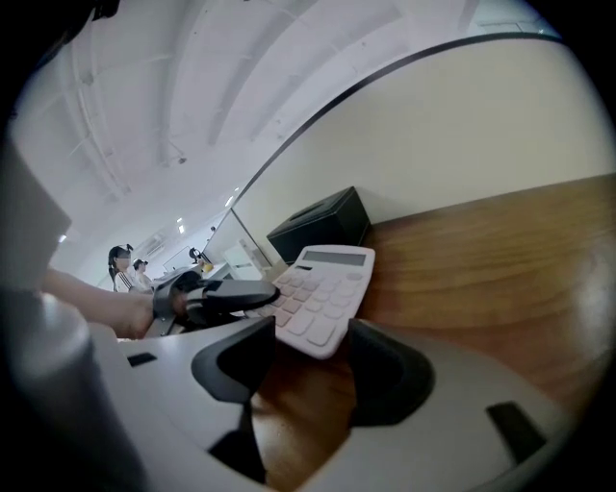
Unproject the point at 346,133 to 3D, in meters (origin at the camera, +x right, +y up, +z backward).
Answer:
(0.071, 0.212, -0.226)

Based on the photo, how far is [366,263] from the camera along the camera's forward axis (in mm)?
164

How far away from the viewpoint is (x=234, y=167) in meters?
3.656

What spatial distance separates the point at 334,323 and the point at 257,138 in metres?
5.134

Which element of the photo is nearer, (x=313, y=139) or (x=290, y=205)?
(x=313, y=139)

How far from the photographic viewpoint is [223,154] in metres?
3.215

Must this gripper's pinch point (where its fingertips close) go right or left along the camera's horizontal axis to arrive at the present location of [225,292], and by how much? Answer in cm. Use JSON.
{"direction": "left", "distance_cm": 8.5}

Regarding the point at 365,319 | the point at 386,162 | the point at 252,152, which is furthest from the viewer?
the point at 252,152

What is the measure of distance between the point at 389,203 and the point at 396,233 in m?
0.072

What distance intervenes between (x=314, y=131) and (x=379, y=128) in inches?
5.12

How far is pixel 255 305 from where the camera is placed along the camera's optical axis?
14.8 cm

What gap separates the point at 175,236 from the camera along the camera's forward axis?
10.986ft

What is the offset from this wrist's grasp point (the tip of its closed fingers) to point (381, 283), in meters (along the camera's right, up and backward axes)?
(0.096, 0.006, -0.058)

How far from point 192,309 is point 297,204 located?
34.2cm

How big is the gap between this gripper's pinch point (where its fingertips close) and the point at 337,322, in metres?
0.031

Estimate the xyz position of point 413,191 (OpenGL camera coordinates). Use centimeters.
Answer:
(19.2, 10.0, -22.4)

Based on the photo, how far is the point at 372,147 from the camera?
21.9cm

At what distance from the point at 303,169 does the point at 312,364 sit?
14.24 inches

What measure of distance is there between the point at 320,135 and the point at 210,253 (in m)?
1.792

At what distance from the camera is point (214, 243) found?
3.892 feet

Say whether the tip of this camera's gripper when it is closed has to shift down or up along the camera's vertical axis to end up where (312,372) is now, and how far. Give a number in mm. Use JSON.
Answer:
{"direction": "down", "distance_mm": 69}

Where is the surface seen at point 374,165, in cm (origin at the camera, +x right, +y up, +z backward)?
(12.3, 15.0, -23.6)

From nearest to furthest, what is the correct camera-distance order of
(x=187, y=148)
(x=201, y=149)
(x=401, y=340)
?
1. (x=401, y=340)
2. (x=187, y=148)
3. (x=201, y=149)

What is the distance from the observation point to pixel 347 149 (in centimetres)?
24.4

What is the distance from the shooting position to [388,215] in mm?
279

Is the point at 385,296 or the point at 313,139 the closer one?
the point at 385,296

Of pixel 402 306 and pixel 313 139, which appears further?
pixel 313 139
